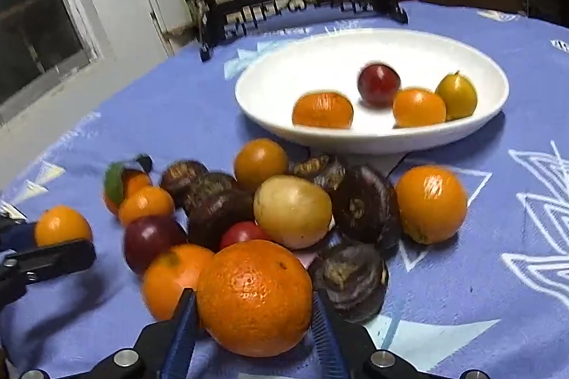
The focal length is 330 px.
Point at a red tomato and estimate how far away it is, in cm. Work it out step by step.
Position in the image: (243, 230)
Opposite edges: (222, 237), (263, 230)
Apparent span = √((263 - 222)² + (237 - 230)²) = 42 px
Physical span ≈ 2.1 cm
Distance from the camera = focal length · physical span / apparent span = 330 · 2.1 / 42 = 16.5 cm
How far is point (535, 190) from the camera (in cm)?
15.8
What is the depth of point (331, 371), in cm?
8.5
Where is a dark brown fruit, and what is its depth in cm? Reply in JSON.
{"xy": [352, 273], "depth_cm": 13.9}
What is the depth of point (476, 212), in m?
0.16
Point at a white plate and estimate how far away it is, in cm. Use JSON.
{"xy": [328, 61], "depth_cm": 34.9}
